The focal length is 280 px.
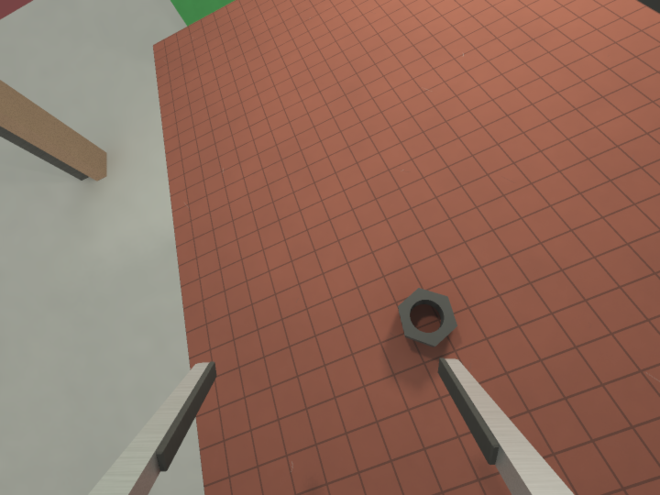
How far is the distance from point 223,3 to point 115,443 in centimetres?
184.1

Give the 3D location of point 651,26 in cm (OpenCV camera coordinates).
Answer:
(31.8, -21.9, 27.5)

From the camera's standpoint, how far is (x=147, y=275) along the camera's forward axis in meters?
1.238

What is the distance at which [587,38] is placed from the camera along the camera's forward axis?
28.7 cm

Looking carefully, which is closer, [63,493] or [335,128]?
[335,128]

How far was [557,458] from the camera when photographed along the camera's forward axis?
0.180m

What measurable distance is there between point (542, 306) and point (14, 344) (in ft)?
6.522

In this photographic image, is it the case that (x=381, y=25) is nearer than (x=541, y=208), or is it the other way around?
(x=541, y=208)

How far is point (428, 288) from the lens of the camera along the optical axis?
23.7 cm

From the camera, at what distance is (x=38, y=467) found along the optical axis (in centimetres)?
103.6

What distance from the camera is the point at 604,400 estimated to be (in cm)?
18.5

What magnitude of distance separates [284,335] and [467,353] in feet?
0.501

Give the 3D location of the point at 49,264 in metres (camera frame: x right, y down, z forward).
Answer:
(-1.439, 0.087, 1.421)

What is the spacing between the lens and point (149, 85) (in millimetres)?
1794

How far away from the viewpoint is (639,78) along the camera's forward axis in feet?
0.848

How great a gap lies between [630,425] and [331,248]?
0.790 ft

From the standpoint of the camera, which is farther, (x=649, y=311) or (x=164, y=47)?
(x=164, y=47)
